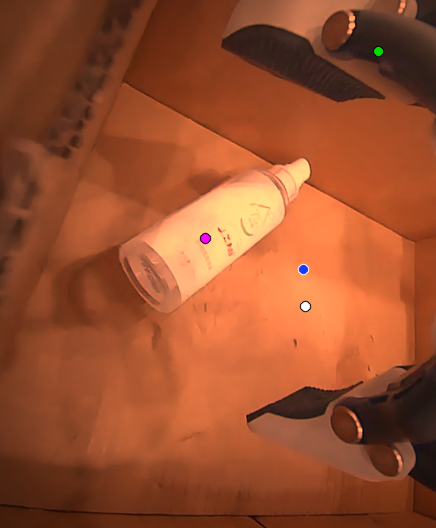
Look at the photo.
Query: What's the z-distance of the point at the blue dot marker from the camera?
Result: 25.6 cm
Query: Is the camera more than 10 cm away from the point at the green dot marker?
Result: no
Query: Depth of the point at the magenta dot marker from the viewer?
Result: 17.4 cm
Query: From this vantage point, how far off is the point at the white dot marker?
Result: 25.3 cm
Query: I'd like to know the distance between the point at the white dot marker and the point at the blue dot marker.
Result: 2.6 cm
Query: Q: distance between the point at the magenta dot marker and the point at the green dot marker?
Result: 11.8 cm
